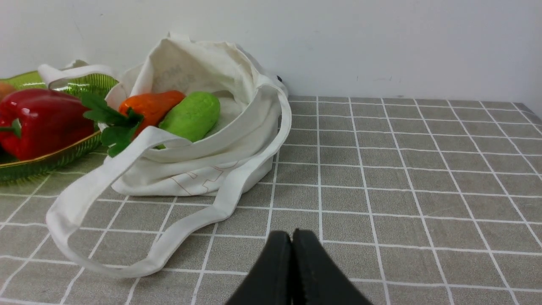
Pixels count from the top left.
Operator: Depth reading at the spot at pixel (99, 204)? (Unit: m)
Robot: 0.380 m.
Operator: Depth reading at the spot at pixel (19, 223)? (Unit: m)
Robot: 0.353 m.
Operator: Depth reading at the spot at pixel (400, 174)? (Unit: m)
Robot: 0.421 m.
Operator: Depth reading at the spot at pixel (12, 293)? (Unit: m)
Robot: 0.290 m.
Operator: Depth reading at the spot at pixel (68, 176)? (Unit: m)
Robot: 0.415 m.
Operator: Depth reading at the spot at pixel (326, 228)? (Unit: m)
Robot: 0.352 m.
Operator: Determine whether the spot at pixel (53, 153) is positioned at a distance of less than 0.9 m from the camera.
Robot: Yes.
